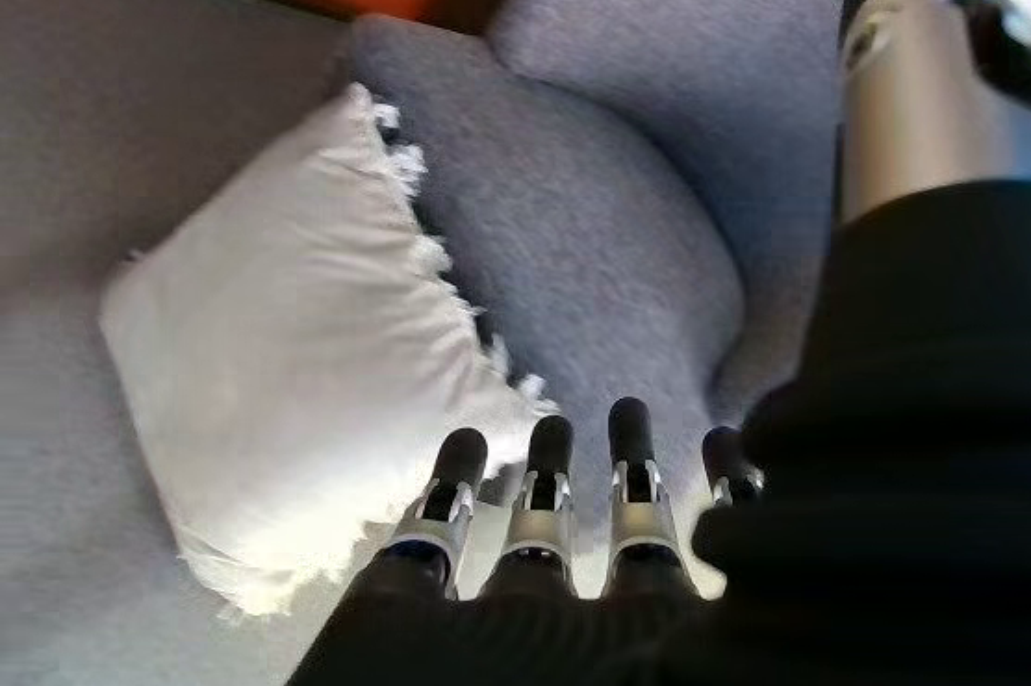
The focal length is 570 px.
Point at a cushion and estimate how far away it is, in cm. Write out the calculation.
Pixel: (297, 362)
Edges: (144, 453), (444, 275)
Apparent size = √((444 - 144)² + (453 - 275)²) = 349 px
Actual size ≈ 32.2 cm
Distance = focal length · actual size / apparent size = 570 · 32.2 / 349 = 52.6 cm
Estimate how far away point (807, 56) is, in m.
0.908
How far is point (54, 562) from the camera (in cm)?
48.9
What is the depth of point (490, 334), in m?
0.565
